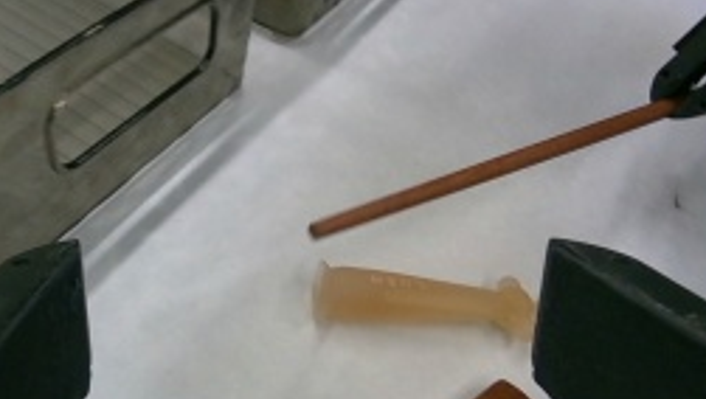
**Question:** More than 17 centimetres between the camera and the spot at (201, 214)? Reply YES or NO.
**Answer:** YES

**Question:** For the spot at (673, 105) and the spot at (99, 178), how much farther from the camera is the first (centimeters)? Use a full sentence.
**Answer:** The additional distance from the camera to the spot at (673, 105), beyond the spot at (99, 178), is 4.6 centimetres.

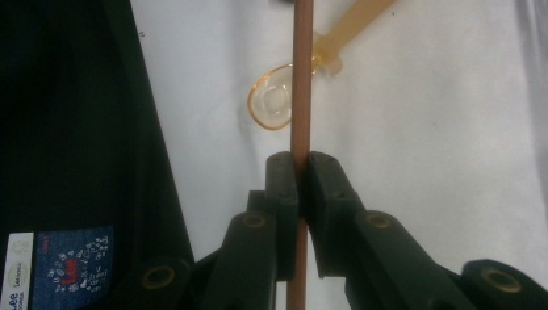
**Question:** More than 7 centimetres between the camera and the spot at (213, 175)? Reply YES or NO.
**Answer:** YES

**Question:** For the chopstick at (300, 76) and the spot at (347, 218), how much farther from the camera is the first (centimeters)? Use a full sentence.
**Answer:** The additional distance from the camera to the chopstick at (300, 76), beyond the spot at (347, 218), is 2.3 centimetres.

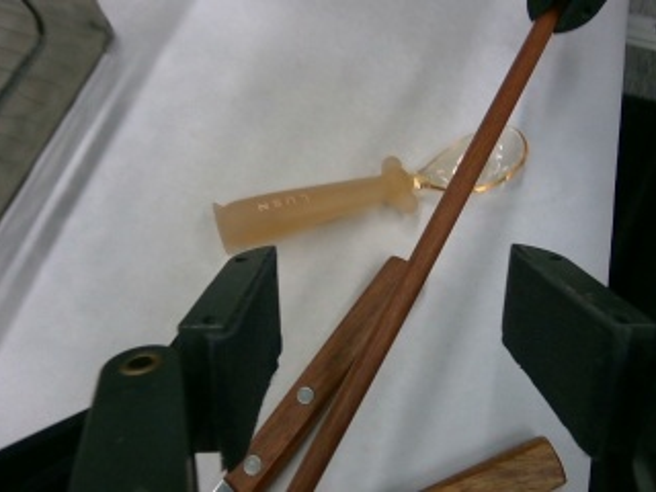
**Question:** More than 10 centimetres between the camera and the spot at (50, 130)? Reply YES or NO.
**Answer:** YES

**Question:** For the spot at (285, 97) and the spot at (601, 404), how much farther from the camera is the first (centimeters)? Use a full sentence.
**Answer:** The additional distance from the camera to the spot at (285, 97), beyond the spot at (601, 404), is 13.8 centimetres.

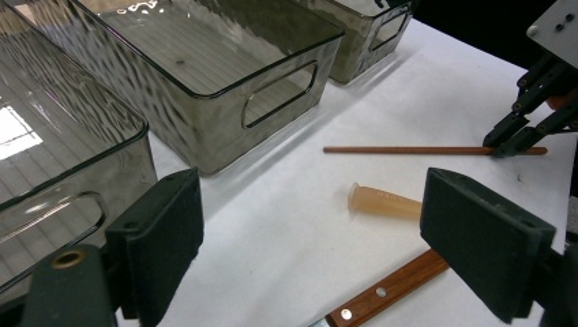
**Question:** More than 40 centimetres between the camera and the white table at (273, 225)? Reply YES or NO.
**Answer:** NO

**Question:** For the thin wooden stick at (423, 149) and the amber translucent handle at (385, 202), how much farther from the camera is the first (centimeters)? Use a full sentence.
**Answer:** The additional distance from the camera to the thin wooden stick at (423, 149), beyond the amber translucent handle at (385, 202), is 6.5 centimetres.

